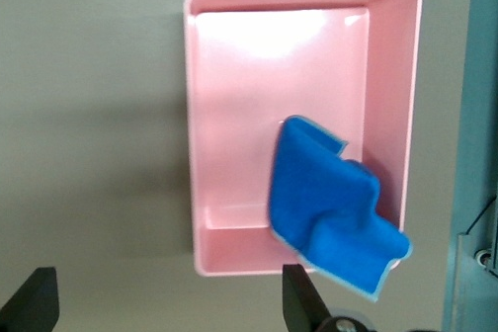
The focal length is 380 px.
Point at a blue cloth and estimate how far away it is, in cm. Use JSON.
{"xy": [325, 195], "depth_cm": 47.4}
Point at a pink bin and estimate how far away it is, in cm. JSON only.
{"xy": [320, 53], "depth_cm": 49.4}
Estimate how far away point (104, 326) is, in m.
0.587
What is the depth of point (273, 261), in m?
0.471
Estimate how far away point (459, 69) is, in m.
0.499
